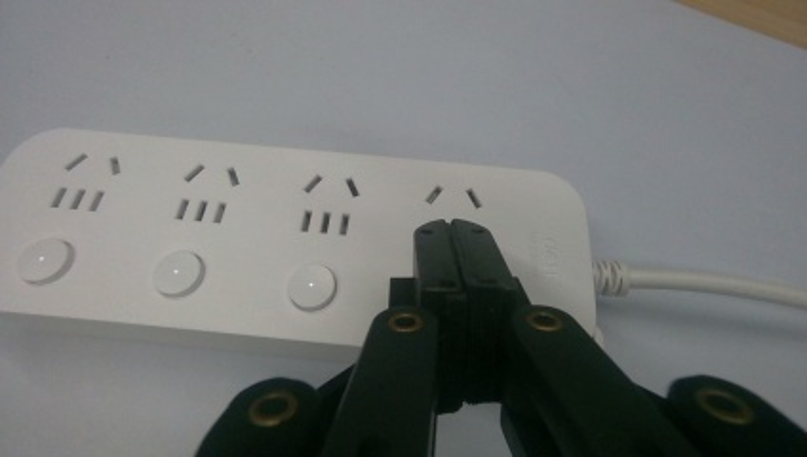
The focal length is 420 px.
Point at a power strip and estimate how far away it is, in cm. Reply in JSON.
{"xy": [200, 240], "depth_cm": 13.2}
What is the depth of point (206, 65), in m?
0.206
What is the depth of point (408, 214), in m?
0.138
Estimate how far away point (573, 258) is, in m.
0.133
